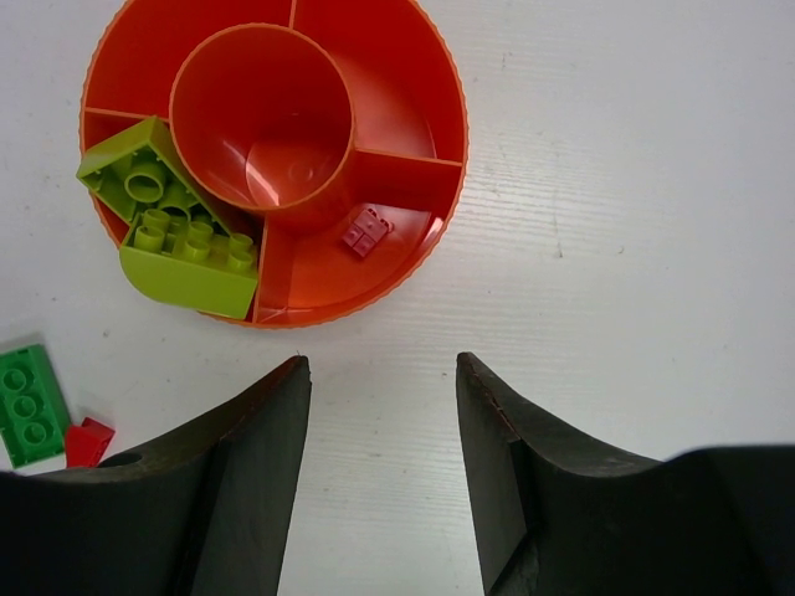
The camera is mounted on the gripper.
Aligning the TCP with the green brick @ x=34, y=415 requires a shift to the left.
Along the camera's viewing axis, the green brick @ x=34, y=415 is 27.1 cm out.
